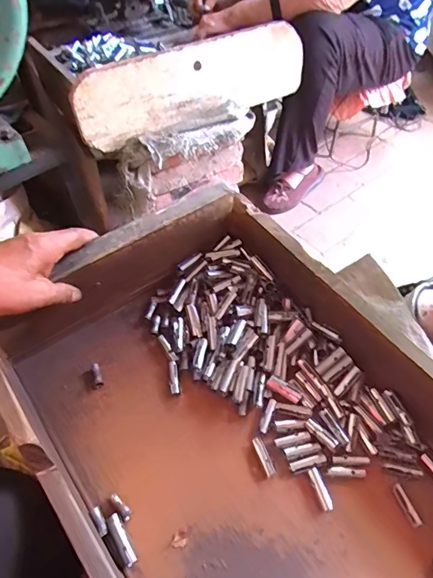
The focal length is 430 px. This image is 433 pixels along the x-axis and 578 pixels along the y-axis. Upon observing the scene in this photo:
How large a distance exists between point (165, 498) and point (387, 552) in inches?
8.08

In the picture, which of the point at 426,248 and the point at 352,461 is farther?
the point at 426,248

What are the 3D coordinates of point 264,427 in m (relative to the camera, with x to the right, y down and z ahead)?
(0.048, 0.141, 0.437)

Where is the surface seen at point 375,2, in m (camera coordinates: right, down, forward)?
(0.391, -0.706, 1.061)

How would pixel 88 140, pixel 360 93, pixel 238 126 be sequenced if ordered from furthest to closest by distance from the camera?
pixel 360 93 > pixel 238 126 > pixel 88 140

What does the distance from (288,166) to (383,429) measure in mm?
909

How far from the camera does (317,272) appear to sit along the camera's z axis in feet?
1.49

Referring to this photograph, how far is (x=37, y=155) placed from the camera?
31.22 inches

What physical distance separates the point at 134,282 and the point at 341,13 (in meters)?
0.92

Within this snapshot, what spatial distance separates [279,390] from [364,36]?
37.78 inches

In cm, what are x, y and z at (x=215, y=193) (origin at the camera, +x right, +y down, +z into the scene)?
(-0.1, -10.7, 48.3)

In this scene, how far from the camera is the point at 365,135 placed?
4.884 feet

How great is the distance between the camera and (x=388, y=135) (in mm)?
1501

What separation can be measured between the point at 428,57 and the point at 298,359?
1.76 metres

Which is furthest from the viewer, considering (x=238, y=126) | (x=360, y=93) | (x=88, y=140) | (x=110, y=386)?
(x=360, y=93)

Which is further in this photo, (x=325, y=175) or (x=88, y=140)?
(x=325, y=175)

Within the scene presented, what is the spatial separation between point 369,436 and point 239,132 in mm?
697

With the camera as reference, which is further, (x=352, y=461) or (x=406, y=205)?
(x=406, y=205)

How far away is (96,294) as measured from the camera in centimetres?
46.9

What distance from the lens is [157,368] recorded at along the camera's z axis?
18.48 inches

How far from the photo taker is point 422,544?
383 millimetres

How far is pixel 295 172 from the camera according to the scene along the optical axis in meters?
1.26

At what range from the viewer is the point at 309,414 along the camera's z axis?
440 millimetres
